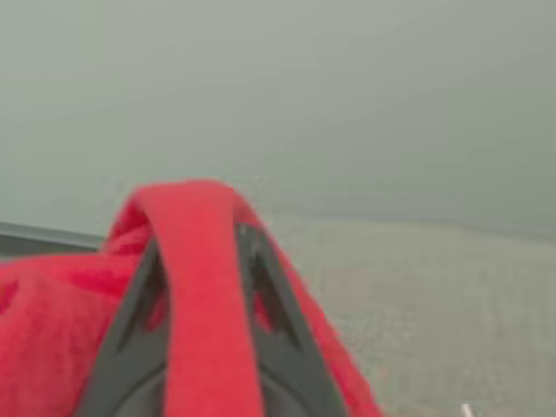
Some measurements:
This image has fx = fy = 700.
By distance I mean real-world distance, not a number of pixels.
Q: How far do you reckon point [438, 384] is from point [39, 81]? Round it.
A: About 49 cm, straight-line.
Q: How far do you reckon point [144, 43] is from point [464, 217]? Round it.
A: About 32 cm, straight-line.
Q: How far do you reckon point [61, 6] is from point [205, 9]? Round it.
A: About 13 cm, straight-line.
